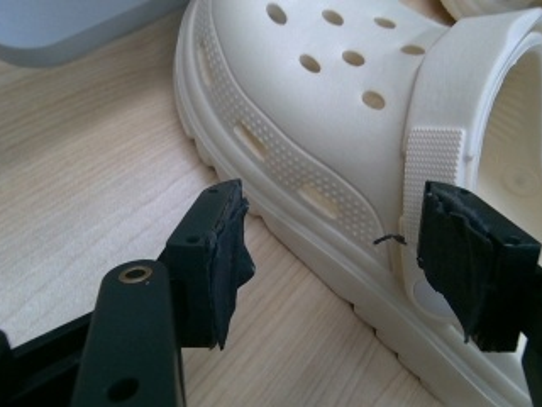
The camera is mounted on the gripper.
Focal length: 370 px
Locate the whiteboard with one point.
No whiteboard in view, so I can't say.
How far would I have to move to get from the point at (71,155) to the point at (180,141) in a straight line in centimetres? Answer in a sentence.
In the real scene, the point at (71,155) and the point at (180,141) are separated by 4.5 cm, point to point.
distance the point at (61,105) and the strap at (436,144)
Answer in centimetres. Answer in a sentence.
The Euclidean distance from the point at (61,105) to the strap at (436,144) measures 15.7 cm.
